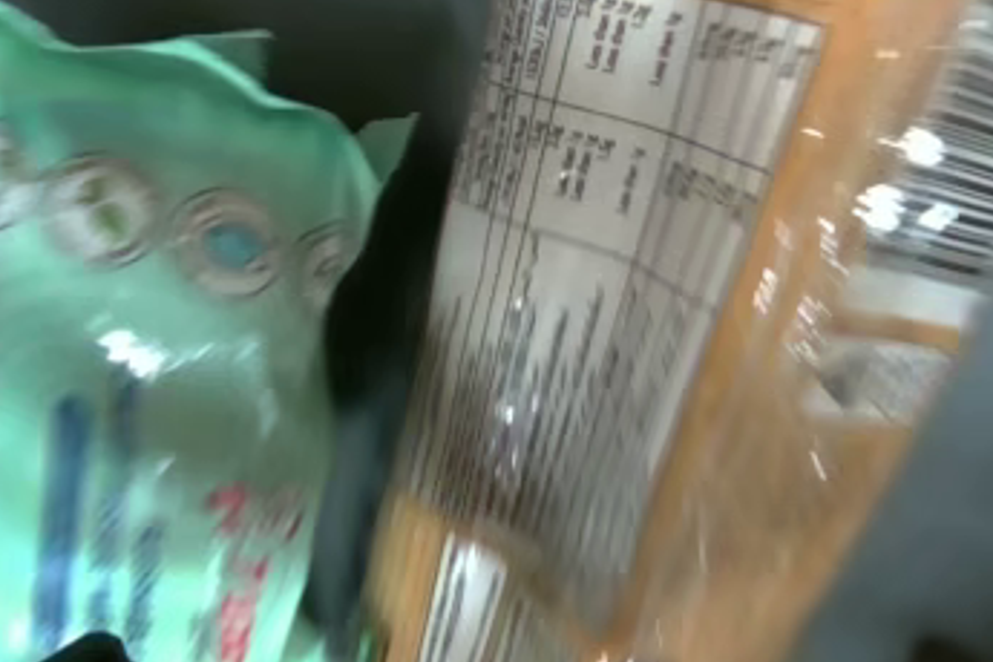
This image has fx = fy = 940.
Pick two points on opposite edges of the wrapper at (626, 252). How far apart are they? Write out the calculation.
True span: about 7.2 cm
Endpoints: (457, 156), (920, 420)
Apparent span = sqrt((920 - 457)^2 + (420 - 156)^2) = 533 px
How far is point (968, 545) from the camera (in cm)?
16.6
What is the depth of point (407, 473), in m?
0.150
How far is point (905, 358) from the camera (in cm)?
11.8
